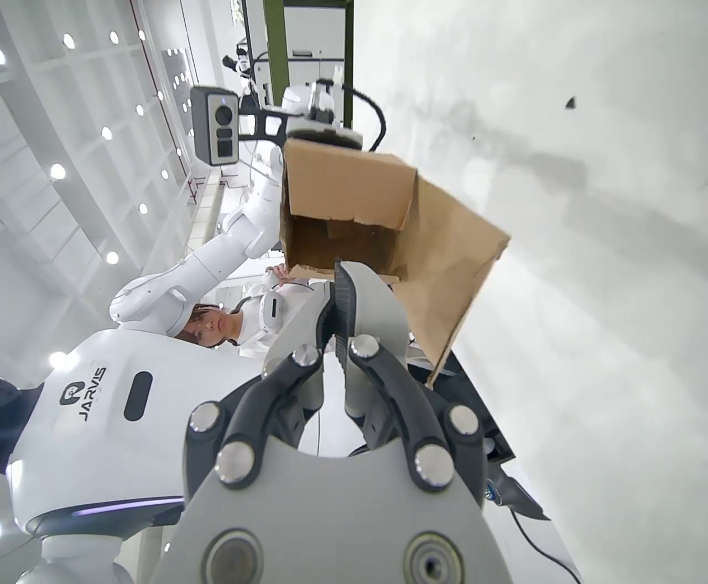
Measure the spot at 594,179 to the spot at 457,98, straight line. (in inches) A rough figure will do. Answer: ~7 in
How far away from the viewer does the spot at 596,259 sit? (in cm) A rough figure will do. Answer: ~16 cm
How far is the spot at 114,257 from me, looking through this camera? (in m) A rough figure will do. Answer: ~4.59 m
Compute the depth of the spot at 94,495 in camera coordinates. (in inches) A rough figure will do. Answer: ~11 in
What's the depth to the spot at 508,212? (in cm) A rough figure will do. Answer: ~23 cm
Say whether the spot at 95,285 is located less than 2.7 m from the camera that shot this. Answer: no
